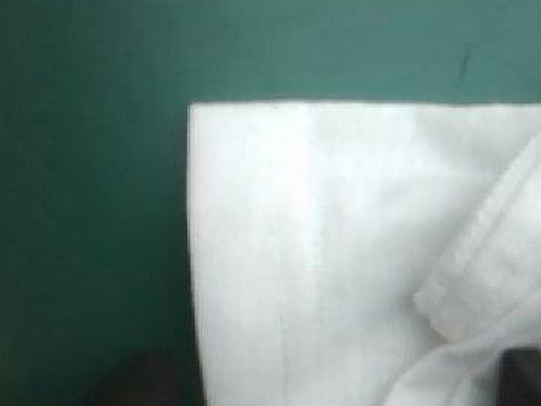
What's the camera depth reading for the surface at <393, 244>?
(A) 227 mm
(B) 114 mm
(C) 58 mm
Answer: B
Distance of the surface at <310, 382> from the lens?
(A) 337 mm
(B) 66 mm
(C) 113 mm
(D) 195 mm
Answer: C
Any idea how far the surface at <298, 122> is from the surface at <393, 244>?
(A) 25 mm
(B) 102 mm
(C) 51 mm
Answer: A
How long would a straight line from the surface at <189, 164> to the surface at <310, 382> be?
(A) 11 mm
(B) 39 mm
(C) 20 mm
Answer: B
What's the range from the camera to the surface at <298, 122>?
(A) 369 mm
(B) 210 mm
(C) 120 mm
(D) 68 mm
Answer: C
